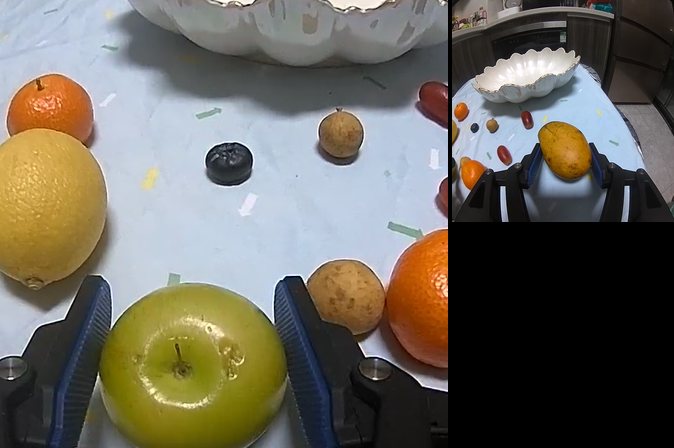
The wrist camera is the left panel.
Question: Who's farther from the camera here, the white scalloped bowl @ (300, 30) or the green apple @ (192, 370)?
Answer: the white scalloped bowl

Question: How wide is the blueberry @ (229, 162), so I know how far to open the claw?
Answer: 2.1 cm

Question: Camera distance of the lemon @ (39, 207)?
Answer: 14.0 cm

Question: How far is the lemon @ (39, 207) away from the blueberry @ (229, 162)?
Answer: 8.8 cm

